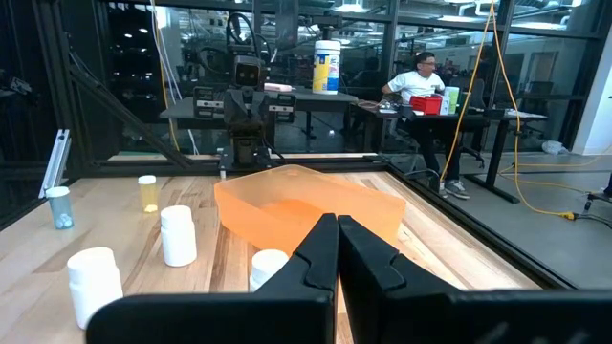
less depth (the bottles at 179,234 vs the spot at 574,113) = the bottles at 179,234
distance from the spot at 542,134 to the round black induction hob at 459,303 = no round black induction hob in this image
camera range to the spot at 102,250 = 33cm
